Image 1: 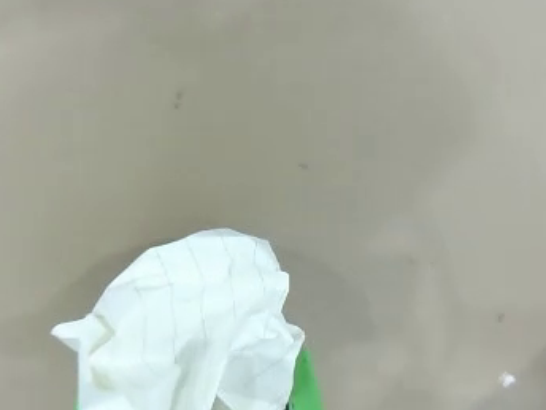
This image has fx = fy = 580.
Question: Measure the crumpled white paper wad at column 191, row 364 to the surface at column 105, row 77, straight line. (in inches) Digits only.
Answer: 2.8

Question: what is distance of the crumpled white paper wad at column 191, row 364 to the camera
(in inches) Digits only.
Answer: 4.4

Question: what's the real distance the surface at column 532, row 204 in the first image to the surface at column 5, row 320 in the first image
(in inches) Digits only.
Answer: 6.4

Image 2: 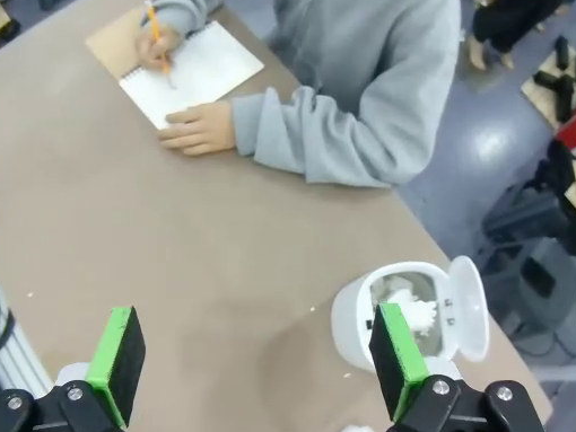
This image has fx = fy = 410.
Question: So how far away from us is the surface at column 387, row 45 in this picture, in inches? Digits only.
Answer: 22.4

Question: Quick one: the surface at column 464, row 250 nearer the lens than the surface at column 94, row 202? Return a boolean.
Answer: false

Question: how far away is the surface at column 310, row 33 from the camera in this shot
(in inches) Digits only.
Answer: 26.2

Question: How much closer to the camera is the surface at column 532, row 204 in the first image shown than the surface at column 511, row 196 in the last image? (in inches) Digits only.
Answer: 58.7

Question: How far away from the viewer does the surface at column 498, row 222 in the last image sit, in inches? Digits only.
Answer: 61.3

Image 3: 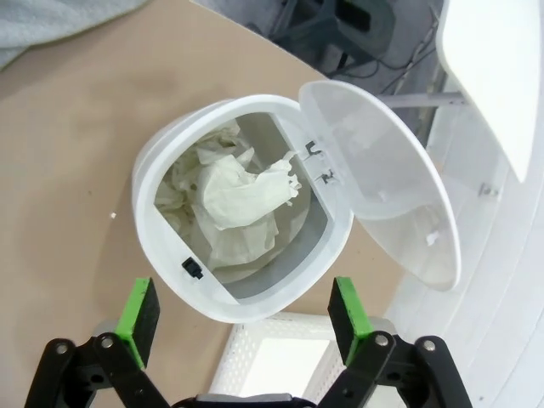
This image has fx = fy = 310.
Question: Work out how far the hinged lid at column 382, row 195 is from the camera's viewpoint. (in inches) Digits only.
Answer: 5.2

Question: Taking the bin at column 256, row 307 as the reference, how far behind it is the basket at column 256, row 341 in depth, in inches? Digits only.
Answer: 5.6

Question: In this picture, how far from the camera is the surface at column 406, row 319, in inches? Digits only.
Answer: 53.4

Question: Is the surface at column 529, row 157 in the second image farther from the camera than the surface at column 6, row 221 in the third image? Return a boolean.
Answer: true

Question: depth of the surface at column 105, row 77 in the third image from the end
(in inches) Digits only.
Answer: 5.3

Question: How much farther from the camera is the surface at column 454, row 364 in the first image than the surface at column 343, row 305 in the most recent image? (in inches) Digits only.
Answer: 2.6

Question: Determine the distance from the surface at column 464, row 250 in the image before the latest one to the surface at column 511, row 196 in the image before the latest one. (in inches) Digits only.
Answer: 13.6

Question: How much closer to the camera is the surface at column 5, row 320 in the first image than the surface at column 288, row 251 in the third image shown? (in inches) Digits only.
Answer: 2.9

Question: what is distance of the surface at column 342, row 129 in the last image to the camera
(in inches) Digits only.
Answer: 5.2

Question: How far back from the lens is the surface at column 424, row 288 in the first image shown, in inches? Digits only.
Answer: 6.7

